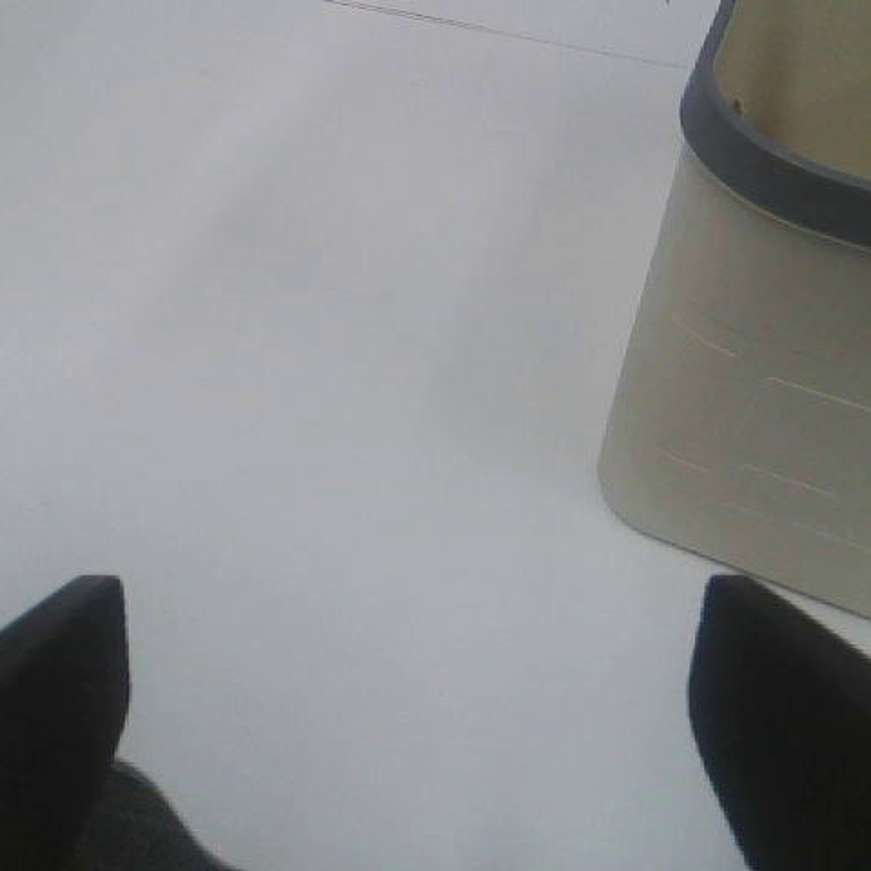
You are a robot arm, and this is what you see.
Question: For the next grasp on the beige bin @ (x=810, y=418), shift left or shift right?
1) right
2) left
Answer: 1)

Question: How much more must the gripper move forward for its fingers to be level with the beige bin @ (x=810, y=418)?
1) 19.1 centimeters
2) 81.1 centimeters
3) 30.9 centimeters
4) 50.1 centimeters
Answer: 1)

